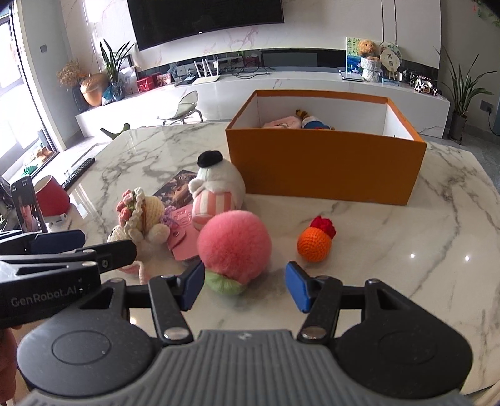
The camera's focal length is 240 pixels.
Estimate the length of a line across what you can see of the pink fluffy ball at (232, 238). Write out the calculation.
Real span: about 8.9 cm
Opposite edges: (226, 211), (244, 289)
Span in pixels = sqrt((244 - 226)^2 + (289 - 211)^2) = 80 px
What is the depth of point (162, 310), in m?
0.067
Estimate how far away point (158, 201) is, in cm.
30.4
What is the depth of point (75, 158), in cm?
175.9
